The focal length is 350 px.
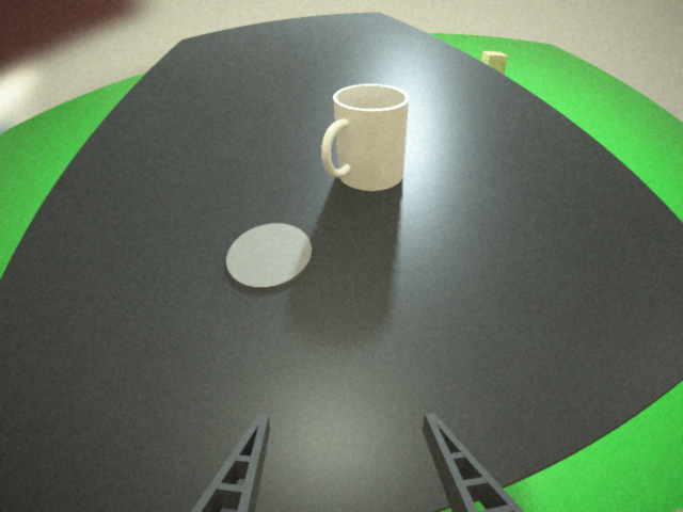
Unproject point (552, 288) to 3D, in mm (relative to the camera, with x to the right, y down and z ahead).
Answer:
(206, 32, 299)

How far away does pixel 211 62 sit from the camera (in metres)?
0.93

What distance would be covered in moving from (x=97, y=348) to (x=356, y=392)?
0.25 metres

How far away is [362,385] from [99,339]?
10.03 inches

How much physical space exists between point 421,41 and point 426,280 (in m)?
1.01

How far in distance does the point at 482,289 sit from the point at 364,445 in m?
0.17

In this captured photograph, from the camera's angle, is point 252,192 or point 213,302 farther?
point 252,192

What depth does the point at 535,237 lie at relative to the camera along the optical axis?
1.141 feet

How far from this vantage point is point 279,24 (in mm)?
1360

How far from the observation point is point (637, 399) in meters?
0.21

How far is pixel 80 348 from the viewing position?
27.2 centimetres

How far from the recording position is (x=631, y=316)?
10.50 inches

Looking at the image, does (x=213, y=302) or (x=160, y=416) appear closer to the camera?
(x=160, y=416)

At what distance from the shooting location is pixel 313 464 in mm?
210

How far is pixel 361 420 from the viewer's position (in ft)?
0.76

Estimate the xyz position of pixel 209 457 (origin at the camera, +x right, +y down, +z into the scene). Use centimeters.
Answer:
(-9.5, 14.6, 21.2)
